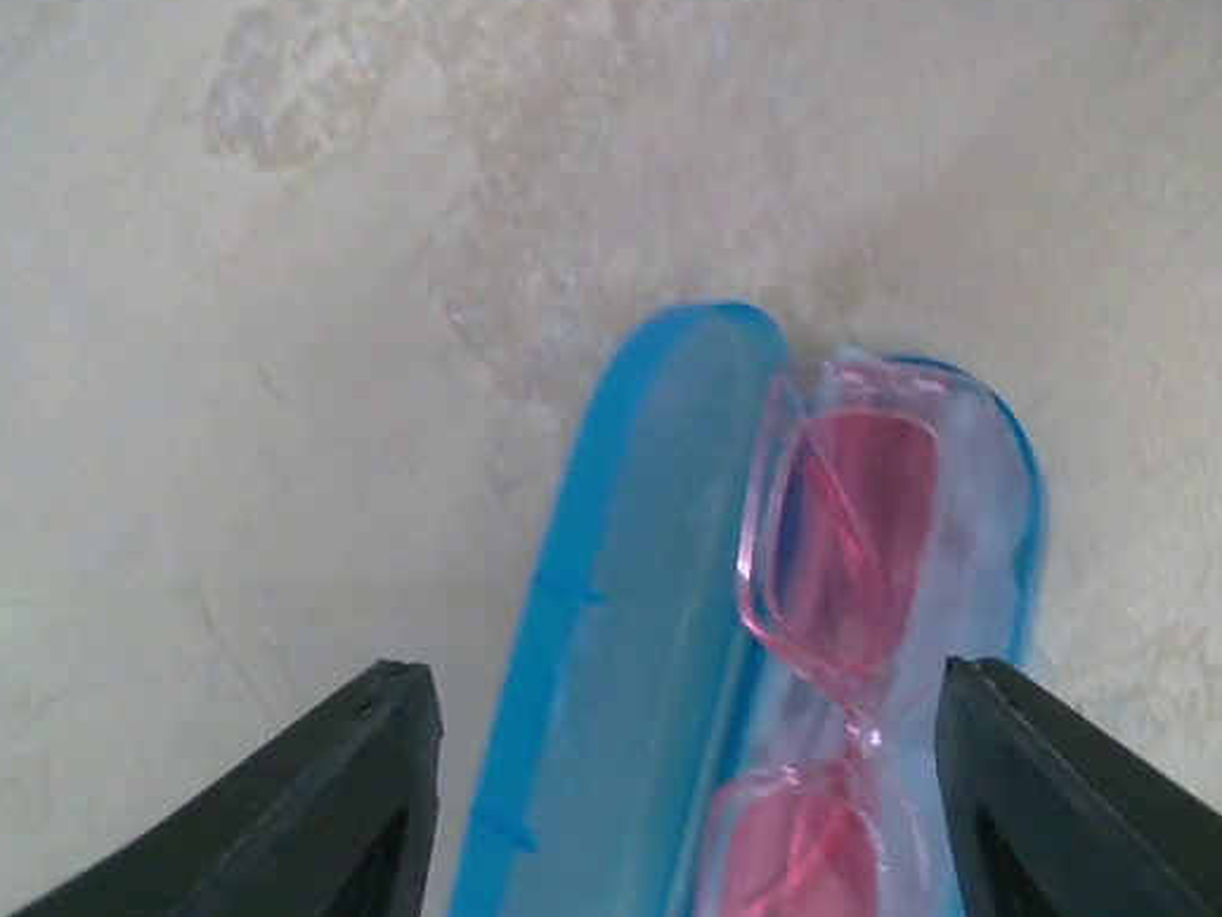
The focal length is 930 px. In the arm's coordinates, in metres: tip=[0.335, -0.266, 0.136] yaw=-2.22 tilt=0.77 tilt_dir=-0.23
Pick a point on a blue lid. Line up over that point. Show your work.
Blue lid: at (608, 748)
Going straight down, the gripper lands at: (868, 662)
Offset right in the picture ≈ -0.043 m
Offset up in the picture ≈ -0.014 m
Picture right, in the arm's axes = (cos(yaw), sin(yaw)) = (cos(-2.22), sin(-2.22)) = (-0.605, -0.797)
Picture up, in the arm's axes = (-sin(yaw), cos(yaw)) = (0.797, -0.605)
Move = offset right · picture right + offset up · picture up = -0.043 · (-0.605, -0.797) + (-0.014) · (0.797, -0.605) = (0.015, 0.043) m
New position = tip + move = (0.335, -0.266) + (0.015, 0.043) = (0.350, -0.223) m
Length of the move = √(0.015² + 0.043²) = 0.046 m
Already lined up (within 0.02 m)? 0.046 ≥ 0.02, so no
